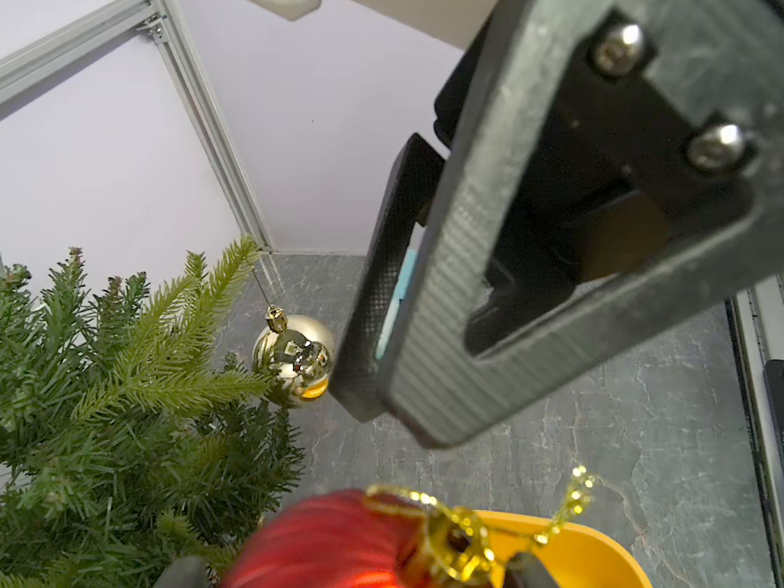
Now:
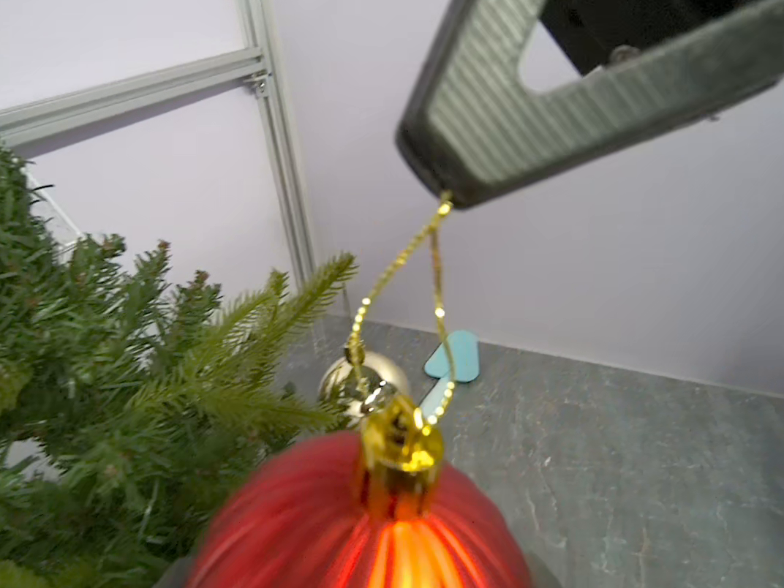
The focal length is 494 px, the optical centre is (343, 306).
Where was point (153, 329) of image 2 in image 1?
[81, 338]
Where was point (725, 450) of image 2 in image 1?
hidden
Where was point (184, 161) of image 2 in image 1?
[94, 132]
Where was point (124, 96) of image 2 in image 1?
[10, 78]
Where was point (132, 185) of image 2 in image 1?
[44, 170]
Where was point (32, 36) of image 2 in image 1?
out of view
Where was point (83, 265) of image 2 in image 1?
out of view
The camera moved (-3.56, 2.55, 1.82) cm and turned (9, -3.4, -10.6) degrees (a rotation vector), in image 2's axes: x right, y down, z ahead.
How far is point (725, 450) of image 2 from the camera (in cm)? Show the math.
Match in image 1: hidden, so can't triangulate
Estimated depth ≈ 51.9 cm
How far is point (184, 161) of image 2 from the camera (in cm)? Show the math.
Match in image 1: (94, 132)
Lens distortion: small, but non-square pixels can throw off triangulation
Estimated depth ≈ 69.4 cm
